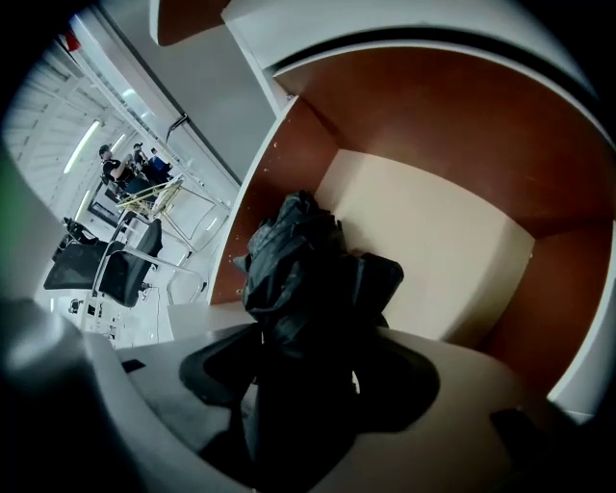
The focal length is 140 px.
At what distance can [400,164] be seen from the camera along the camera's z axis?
5.36 inches

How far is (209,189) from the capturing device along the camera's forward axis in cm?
77.2

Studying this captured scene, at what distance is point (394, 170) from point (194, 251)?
1.470 metres

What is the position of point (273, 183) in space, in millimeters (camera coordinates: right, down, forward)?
(-36, -73, 144)

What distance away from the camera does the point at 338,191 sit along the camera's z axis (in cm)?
17.4

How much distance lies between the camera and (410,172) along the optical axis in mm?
130

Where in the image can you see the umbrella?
(298, 280)

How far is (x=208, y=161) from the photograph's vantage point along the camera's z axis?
328 mm

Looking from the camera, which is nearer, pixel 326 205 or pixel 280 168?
pixel 280 168

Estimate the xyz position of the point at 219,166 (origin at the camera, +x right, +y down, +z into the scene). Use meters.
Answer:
(-0.261, -0.257, 0.357)

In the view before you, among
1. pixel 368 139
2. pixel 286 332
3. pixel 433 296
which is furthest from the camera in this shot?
pixel 368 139

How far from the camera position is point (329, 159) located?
0.175m

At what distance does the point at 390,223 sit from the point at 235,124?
0.483 metres

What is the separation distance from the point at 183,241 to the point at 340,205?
1453mm

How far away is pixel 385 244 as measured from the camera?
0.140 m

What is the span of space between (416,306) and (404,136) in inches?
6.38

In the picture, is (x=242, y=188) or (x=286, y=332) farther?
(x=242, y=188)

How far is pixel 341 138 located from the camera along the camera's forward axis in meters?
0.150

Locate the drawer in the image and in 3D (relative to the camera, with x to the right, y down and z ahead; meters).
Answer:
(442, 241), at (0.128, -0.011, 0.110)
